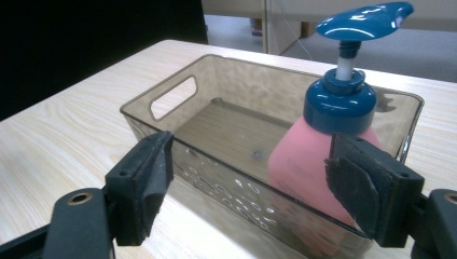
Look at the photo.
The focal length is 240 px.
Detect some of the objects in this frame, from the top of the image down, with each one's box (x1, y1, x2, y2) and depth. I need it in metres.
- pink pump bottle: [268, 41, 379, 226], 0.123 m
- transparent brown plastic basket: [121, 55, 424, 258], 0.346 m

